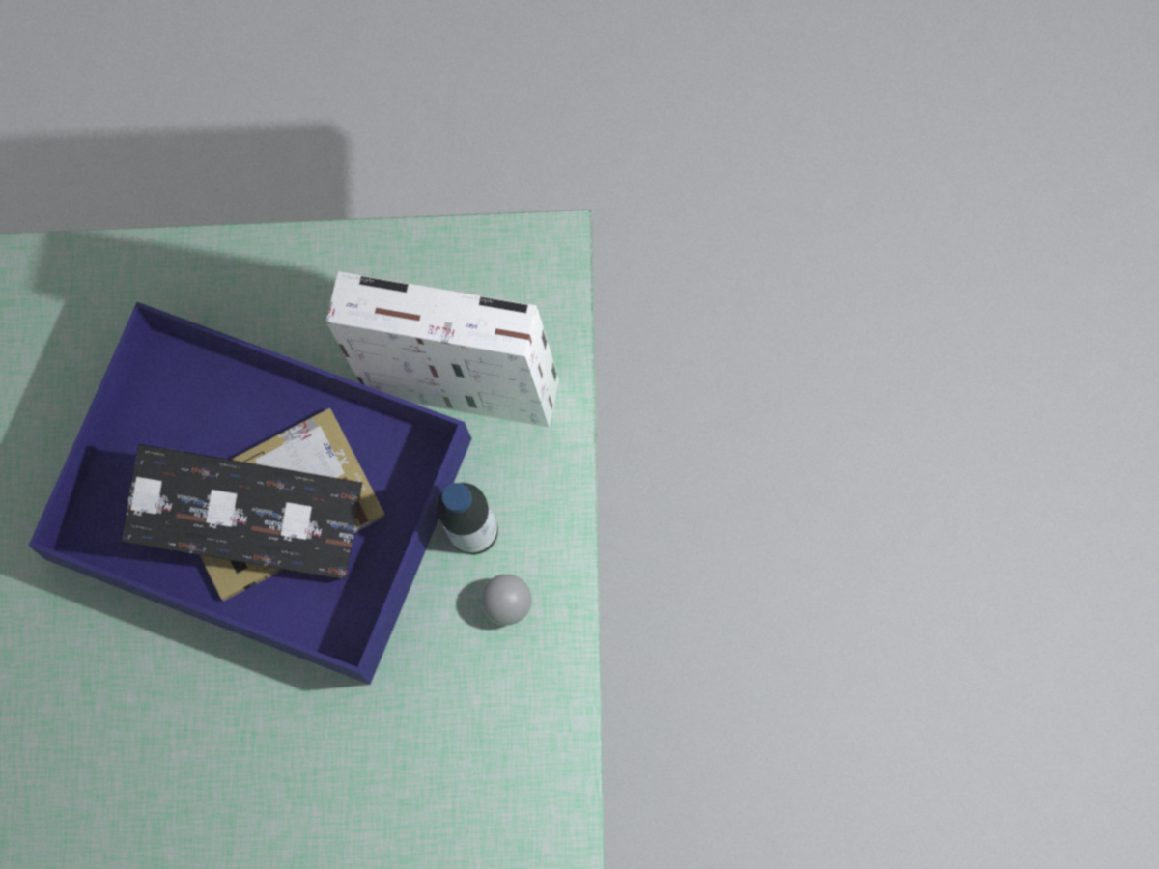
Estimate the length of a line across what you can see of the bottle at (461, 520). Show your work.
True size ≈ 5.3 cm
Edges: (445, 529), (489, 507)
Size in the image = √((489 - 445)² + (529 - 507)²) = 49 px
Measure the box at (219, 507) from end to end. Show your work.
True size ≈ 25.0 cm
Edges: (129, 492), (354, 531)
Size in the image = √((354 - 129)² + (531 - 492)²) = 228 px
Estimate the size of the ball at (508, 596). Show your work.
True size ≈ 5.6 cm
Edges: (488, 617), (524, 581)
Size in the image = √((524 - 488)² + (617 - 581)²) = 51 px
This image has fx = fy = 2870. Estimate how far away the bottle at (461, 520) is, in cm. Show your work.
Depth = focal length · true size / size in the image = 2870 · 5.3 / 49 = 310.4 cm
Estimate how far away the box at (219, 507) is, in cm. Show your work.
Depth = focal length · true size / size in the image = 2870 · 25.0 / 228 = 314.7 cm
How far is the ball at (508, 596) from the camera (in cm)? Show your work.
Depth = focal length · true size / size in the image = 2870 · 5.6 / 51 = 315.1 cm
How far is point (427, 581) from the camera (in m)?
3.195
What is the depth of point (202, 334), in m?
3.233
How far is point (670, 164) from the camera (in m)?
4.005
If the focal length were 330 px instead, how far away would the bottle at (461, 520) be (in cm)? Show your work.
Depth = focal length · true size / size in the image = 330 · 5.3 / 49 = 35.7 cm
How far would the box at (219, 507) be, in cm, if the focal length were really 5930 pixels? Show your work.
Depth = focal length · true size / size in the image = 5930 · 25.0 / 228 = 650.2 cm
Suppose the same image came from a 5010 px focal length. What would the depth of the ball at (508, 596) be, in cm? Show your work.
Depth = focal length · true size / size in the image = 5010 · 5.6 / 51 = 550.1 cm
